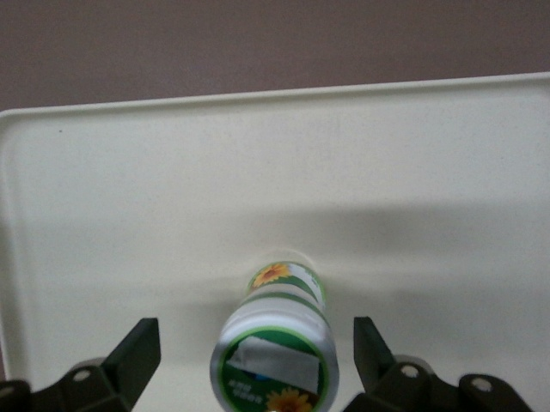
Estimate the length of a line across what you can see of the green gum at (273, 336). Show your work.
Real span ≈ 4.6 cm
Opposite edges: (219, 336), (332, 336)
Span in pixels = 332 - 219 = 113 px
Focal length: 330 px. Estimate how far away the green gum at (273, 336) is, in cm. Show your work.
Distance from the camera = focal length * real span / span in pixels = 330 * 4.6 / 113 = 13.4 cm
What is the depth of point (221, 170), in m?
0.211
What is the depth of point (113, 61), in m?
0.210
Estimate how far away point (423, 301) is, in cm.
21.2
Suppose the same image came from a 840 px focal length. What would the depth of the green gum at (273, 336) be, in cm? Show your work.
Distance from the camera = focal length * real span / span in pixels = 840 * 4.6 / 113 = 34.2 cm
